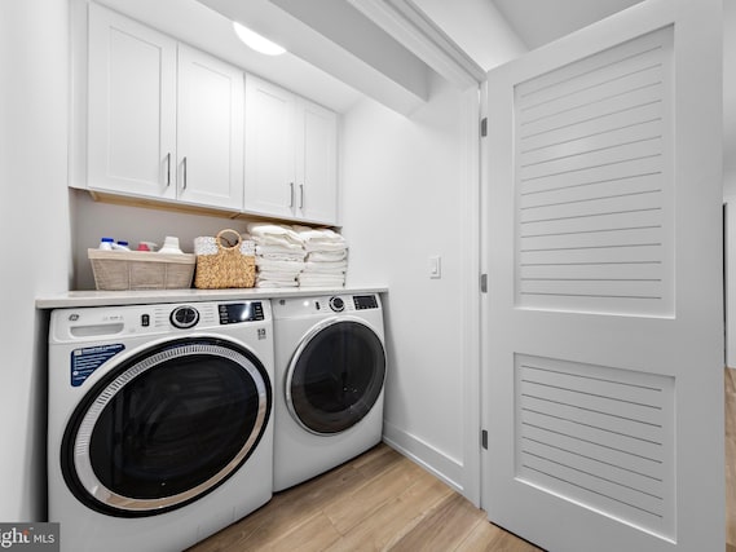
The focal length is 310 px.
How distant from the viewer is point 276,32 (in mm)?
1221

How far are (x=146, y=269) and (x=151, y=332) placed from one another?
585 millimetres

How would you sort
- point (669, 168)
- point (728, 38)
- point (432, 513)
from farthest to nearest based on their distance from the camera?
point (728, 38) > point (432, 513) > point (669, 168)

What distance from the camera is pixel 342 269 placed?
2211mm

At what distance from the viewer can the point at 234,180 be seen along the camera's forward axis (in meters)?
1.85

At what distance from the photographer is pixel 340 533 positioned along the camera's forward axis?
1.24 metres

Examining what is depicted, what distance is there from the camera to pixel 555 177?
1.11m

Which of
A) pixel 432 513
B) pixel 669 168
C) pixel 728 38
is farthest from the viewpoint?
pixel 728 38

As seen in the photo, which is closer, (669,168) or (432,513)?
(669,168)

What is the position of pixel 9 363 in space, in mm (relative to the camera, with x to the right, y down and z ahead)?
(-887, 219, 825)

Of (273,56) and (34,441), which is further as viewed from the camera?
(273,56)

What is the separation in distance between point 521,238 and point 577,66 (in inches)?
24.6

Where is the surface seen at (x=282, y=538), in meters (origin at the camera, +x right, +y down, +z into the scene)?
(-0.33, 1.02, 1.23)

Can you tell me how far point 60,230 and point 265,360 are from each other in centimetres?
99

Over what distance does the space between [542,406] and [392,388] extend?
0.91 meters

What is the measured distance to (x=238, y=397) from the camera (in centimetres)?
128

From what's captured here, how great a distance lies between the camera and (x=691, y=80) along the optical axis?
850 mm

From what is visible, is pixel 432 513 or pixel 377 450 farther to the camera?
pixel 377 450

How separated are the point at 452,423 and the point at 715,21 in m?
1.71

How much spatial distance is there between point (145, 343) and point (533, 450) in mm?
1467

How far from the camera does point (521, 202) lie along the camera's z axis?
1.20m

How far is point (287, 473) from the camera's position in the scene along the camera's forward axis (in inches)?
58.2

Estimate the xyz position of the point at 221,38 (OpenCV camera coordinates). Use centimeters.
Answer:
(-73, -121, 162)
